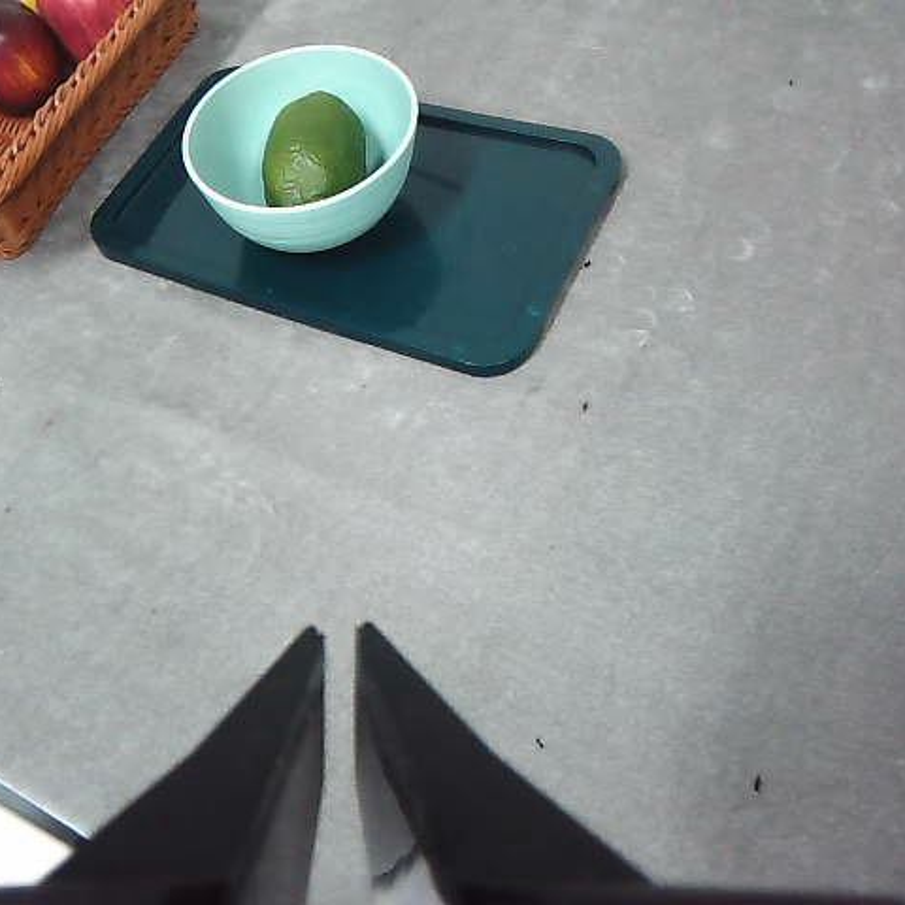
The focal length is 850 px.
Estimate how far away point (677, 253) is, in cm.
42.7
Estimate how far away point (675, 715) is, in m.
0.316
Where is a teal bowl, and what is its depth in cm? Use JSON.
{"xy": [293, 217], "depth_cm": 40.6}
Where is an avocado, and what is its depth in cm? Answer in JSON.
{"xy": [313, 146], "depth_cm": 42.4}
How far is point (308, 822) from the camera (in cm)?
10.2
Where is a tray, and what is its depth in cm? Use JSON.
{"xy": [510, 244], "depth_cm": 44.2}
